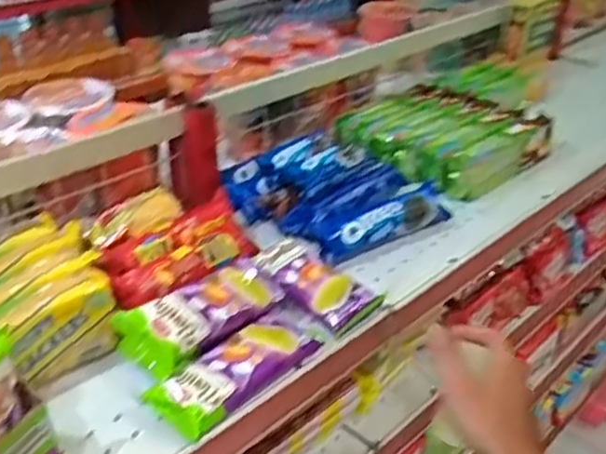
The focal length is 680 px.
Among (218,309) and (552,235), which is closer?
(218,309)

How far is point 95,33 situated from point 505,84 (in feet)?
4.118

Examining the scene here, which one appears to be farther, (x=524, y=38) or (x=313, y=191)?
(x=524, y=38)

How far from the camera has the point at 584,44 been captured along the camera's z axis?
1.145 m

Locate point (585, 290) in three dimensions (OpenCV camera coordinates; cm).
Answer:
(47.6, 10.8, 115.7)

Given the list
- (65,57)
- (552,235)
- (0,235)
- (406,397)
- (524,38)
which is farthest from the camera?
(65,57)

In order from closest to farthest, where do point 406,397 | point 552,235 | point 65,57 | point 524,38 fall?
point 406,397, point 552,235, point 524,38, point 65,57

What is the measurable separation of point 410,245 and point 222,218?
208mm

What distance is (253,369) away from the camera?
56.0 centimetres

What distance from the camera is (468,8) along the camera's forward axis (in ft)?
3.775

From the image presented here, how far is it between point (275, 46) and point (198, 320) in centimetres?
62.1

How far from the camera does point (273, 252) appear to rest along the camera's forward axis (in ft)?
2.317

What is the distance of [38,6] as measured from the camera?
5.892ft

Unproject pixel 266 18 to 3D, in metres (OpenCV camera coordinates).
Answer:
(-0.119, -0.685, 2.239)

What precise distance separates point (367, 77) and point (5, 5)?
3.695ft

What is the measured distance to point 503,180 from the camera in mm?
858

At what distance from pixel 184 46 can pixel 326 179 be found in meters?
1.425

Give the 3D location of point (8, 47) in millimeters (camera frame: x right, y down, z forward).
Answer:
(-738, -450, 1707)

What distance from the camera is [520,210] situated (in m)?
0.867

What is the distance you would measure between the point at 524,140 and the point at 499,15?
0.355m

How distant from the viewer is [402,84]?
3.558 feet

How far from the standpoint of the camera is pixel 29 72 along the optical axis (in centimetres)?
179.7

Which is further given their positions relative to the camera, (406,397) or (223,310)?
(406,397)
